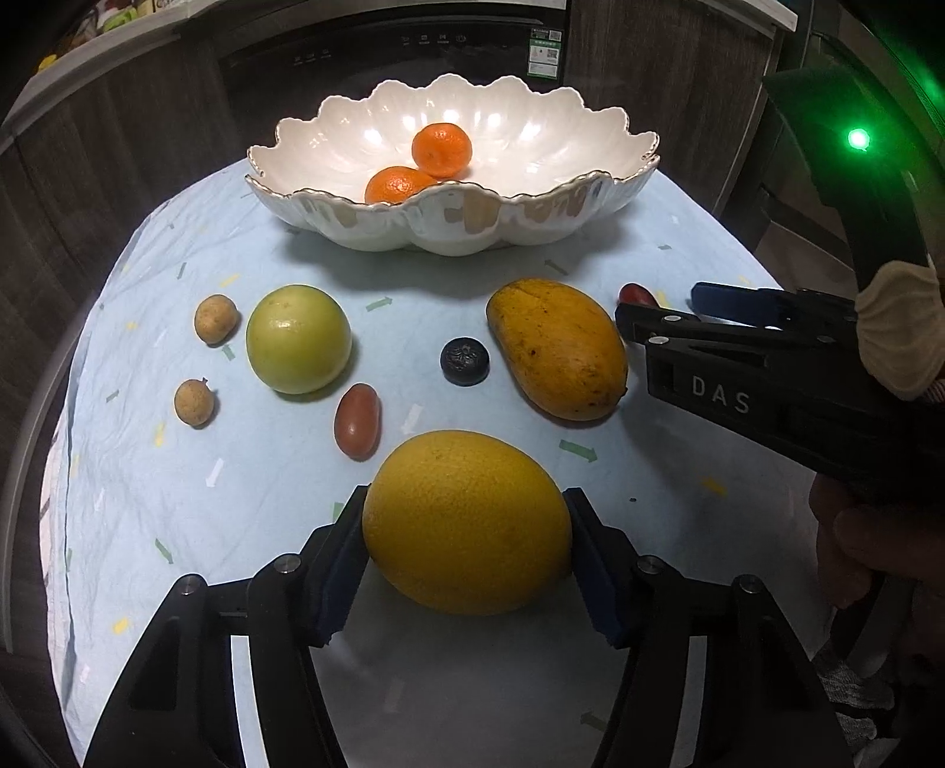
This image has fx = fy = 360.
Physically, between the mango and the dark berry, the wider object is the mango.
To get to the spot where the large yellow citrus fruit at (x=467, y=523) is, the green round fruit at (x=299, y=337) should go, by the camera's axes, 0.065 meters to the right, 0.053 meters down and 0.048 meters back.
In order to be centred horizontally, the pale blue cloth at (x=248, y=491) would have to be shifted to the right.
Along the camera's depth axis, the dark berry relative to the large yellow citrus fruit at (x=467, y=523) is farther.
To place the green round fruit at (x=299, y=337) at the dark berry, the robot would have to move it horizontally to the right in the image.
Given the location of the large yellow citrus fruit at (x=467, y=523), the move that brings the mango at (x=559, y=349) there in camera terms is 0.033 meters to the left, 0.047 meters down and 0.047 meters back.
Along the image's vertical axis, the pale blue cloth at (x=248, y=491) is displaced from the dark berry in this direction: down.
the depth move for the large yellow citrus fruit at (x=467, y=523) to reach the pale blue cloth at (x=248, y=491), relative to the camera, is farther
